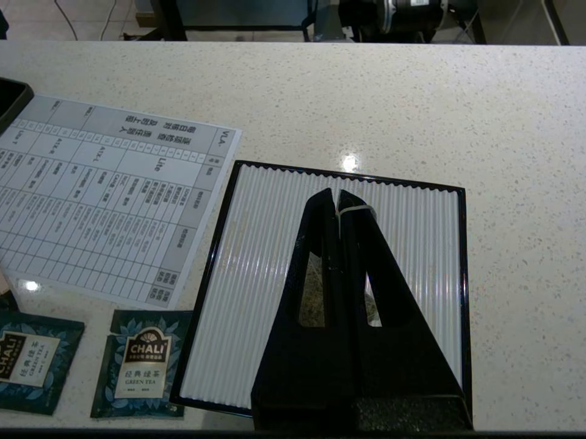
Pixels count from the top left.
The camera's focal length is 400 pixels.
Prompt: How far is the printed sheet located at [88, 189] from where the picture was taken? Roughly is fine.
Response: About 42 centimetres

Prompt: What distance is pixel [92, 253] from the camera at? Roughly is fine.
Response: About 38 centimetres

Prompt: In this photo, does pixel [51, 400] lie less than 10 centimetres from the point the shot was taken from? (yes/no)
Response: No

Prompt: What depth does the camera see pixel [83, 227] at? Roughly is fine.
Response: About 40 centimetres

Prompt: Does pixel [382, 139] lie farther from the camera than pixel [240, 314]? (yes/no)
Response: Yes

